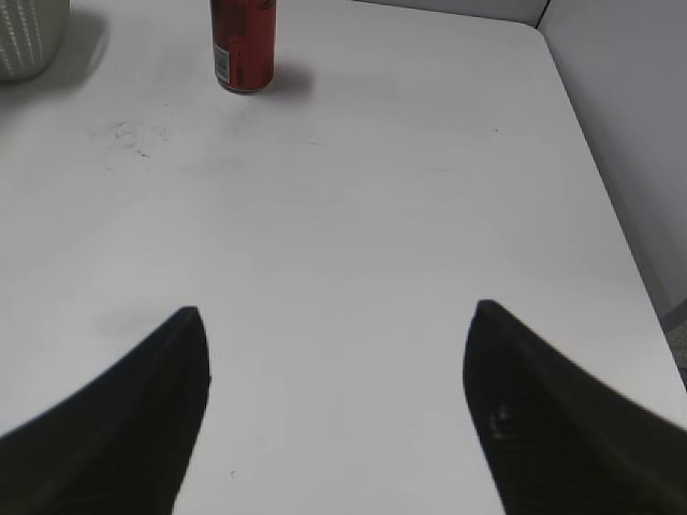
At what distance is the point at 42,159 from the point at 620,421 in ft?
1.47

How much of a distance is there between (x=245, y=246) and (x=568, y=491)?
13.19 inches

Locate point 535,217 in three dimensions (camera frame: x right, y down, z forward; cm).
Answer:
(16.1, -1.8, 45.1)

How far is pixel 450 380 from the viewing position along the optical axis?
1.142ft

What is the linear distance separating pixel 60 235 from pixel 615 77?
1.684ft

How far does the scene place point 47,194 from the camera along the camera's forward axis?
0.40 metres

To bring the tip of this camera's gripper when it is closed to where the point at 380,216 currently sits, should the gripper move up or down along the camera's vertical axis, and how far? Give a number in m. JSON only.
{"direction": "up", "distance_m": 0.043}

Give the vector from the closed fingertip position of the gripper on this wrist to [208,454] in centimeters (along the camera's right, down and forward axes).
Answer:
(-7.6, 9.7, 17.9)

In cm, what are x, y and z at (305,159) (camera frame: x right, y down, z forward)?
(-3.5, -6.8, 45.6)

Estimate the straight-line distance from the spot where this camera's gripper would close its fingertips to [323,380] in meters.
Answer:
0.23

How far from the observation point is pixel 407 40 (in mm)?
591

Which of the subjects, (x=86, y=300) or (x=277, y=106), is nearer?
(x=86, y=300)

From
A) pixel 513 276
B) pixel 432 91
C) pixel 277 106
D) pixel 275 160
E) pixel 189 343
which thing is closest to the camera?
pixel 189 343

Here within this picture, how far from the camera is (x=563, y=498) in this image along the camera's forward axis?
0.250 feet

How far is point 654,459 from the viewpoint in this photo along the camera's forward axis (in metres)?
0.06

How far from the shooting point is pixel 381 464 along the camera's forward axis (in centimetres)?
31.0

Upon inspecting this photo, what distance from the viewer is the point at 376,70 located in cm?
54.9

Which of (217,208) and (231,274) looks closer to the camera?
(231,274)

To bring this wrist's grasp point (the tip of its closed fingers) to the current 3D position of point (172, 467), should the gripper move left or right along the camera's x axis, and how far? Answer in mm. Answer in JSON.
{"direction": "left", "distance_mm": 31}

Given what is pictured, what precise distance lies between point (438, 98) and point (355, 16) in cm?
15.8

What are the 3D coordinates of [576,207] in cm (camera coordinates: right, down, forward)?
(20.3, -2.7, 46.5)

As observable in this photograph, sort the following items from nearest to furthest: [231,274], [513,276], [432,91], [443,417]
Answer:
[443,417] < [231,274] < [513,276] < [432,91]

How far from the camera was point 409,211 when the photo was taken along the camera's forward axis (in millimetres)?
435

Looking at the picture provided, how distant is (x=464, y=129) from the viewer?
51.0 centimetres

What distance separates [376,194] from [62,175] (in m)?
0.25

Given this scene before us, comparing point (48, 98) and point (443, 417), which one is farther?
point (48, 98)

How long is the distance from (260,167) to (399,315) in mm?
173
